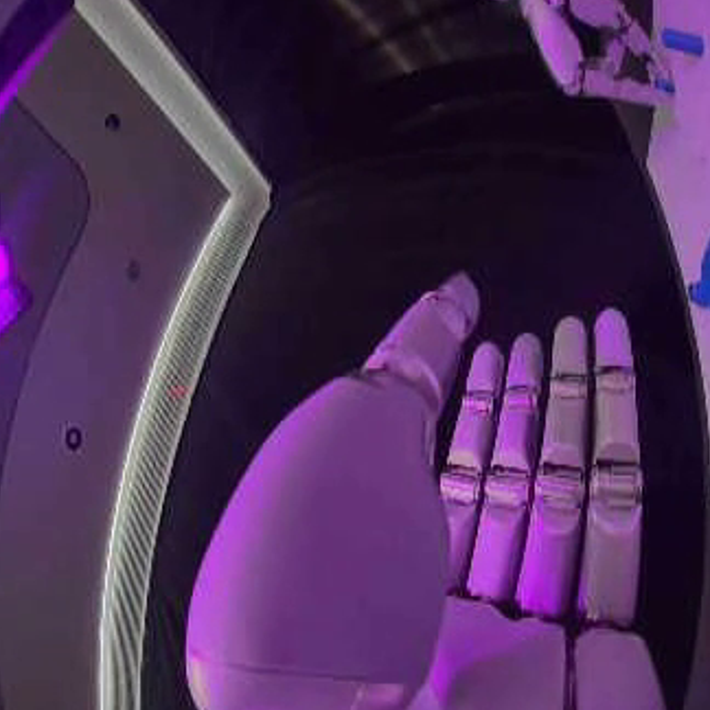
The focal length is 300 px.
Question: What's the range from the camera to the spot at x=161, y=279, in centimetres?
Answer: 137 centimetres.

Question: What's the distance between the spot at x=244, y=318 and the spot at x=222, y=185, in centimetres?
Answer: It comes to 83 centimetres.

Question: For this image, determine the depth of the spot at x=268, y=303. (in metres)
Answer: Its depth is about 1.22 metres.

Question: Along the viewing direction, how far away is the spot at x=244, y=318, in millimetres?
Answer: About 1313 millimetres from the camera.

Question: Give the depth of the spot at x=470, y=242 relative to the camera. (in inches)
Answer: About 29 inches from the camera.

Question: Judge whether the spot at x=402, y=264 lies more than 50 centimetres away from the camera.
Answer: Yes

